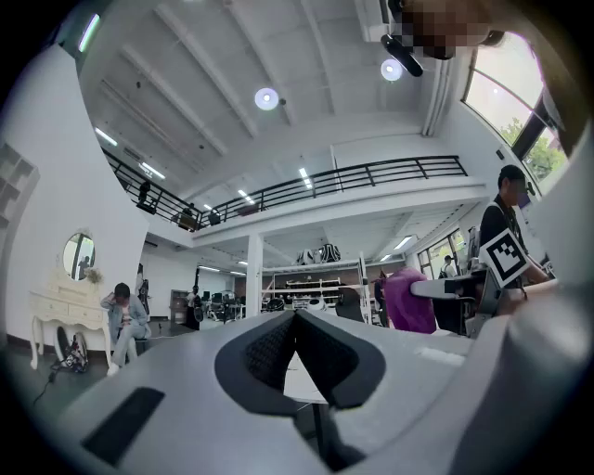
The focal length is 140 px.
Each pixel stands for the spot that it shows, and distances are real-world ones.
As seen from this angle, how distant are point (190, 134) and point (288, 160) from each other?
12.954 ft

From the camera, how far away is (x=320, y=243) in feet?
14.451

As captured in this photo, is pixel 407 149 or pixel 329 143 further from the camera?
pixel 329 143

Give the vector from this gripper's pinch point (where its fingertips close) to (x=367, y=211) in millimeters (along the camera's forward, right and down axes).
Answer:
(2137, 1256, -519)

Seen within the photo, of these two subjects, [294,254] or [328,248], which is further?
[294,254]

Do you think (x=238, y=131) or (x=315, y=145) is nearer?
(x=315, y=145)

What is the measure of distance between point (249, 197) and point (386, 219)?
12.012ft

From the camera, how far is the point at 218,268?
19.627 feet

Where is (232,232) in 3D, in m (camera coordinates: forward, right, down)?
(3.269, -1.518, -0.156)

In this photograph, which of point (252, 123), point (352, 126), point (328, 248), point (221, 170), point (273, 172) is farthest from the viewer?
point (273, 172)

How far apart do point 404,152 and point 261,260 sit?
445.7cm

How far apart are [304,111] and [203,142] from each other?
12.575ft

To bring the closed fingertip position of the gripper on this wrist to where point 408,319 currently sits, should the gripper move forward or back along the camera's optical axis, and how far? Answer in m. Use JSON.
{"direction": "forward", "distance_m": 0.055}

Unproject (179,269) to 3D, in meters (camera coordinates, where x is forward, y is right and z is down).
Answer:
(4.210, -4.185, 1.128)

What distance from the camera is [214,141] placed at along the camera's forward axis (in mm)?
4204

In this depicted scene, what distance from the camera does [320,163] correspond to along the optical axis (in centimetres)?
543.2

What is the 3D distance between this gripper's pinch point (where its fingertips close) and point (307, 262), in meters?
2.475

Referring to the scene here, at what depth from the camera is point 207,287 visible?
588.3cm

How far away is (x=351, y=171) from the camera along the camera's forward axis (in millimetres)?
2882

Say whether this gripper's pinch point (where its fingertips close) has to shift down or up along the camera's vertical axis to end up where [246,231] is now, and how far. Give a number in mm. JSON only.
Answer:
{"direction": "up", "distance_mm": 219}

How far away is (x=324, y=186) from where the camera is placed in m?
2.933

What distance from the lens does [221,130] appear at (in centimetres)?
398.2

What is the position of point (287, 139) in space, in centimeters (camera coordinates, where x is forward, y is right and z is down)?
(413.4, -23.7, -335.0)

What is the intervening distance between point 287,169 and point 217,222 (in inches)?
146.50

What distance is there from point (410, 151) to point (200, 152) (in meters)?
7.095

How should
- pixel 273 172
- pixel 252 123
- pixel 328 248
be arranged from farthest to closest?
pixel 273 172 → pixel 252 123 → pixel 328 248

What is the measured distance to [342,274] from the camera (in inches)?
259.11
